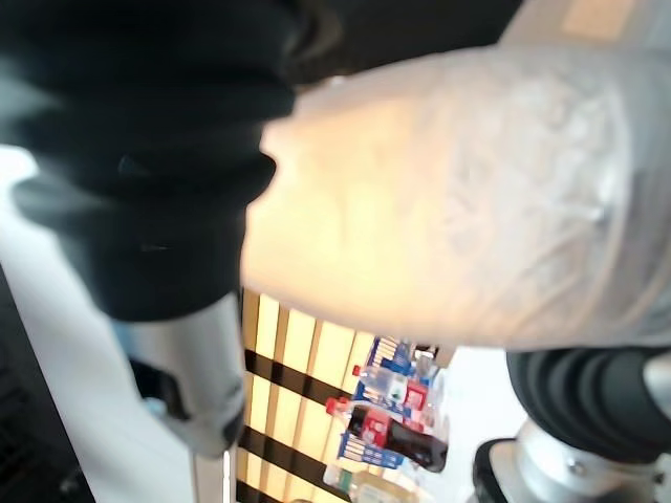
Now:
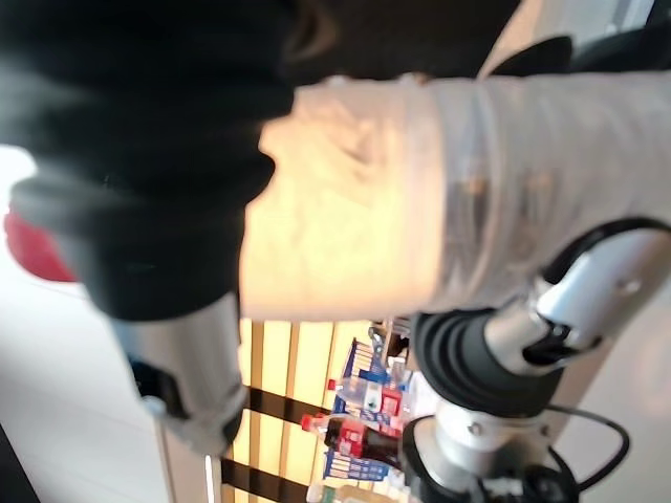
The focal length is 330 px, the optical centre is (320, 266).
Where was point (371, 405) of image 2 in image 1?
[395, 396]
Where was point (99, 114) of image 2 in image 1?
on the gripper
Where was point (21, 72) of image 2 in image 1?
on the gripper
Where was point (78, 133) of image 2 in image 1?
on the gripper
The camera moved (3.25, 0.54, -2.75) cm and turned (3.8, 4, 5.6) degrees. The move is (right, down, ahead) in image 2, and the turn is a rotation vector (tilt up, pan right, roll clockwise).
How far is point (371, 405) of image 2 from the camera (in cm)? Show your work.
Same point in image 1: (395, 396)
Lens distortion: small
With the camera's turn undone = (395, 396) rotated by (-3.8, -4, -5.6) degrees = (386, 413)
Disparity in x = 386 - 371 = 15 px
Pixels from centre = 386 - 320 = 66 px
Depth = (focal length × move right - pixels from centre × move ahead) / disparity = (330 × 3.25 - 66 × (-2.75)) / 15 = (1072.5 - (-181.5)) / 15 = 1254 / 15 = 83.6 cm
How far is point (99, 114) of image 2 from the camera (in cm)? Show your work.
Same point in image 1: it moves with the camera, so can't triangulate
Depth by eye ≈ 4.5 cm
